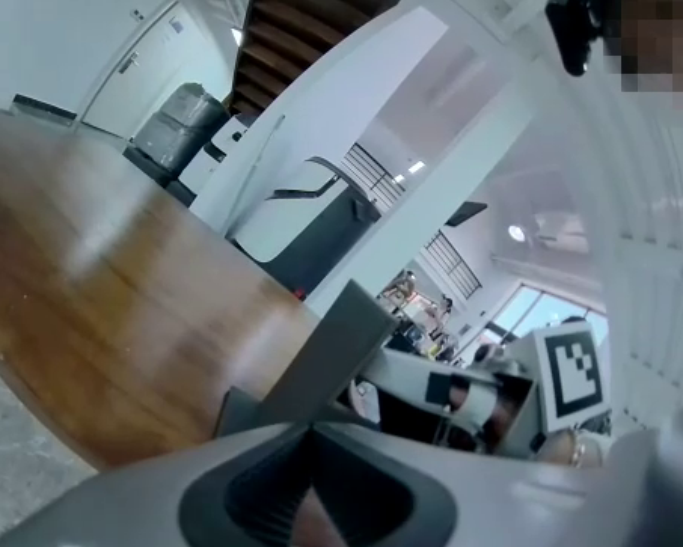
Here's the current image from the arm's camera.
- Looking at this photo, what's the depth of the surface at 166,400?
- 123mm
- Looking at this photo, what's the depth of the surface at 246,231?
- 1420mm
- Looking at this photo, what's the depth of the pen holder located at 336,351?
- 138mm
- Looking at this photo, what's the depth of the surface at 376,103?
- 2821mm
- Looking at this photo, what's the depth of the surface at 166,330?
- 180mm
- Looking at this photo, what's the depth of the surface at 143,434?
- 88mm
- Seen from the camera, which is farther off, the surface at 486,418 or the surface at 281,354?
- The surface at 281,354
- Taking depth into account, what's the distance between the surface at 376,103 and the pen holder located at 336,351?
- 3605mm
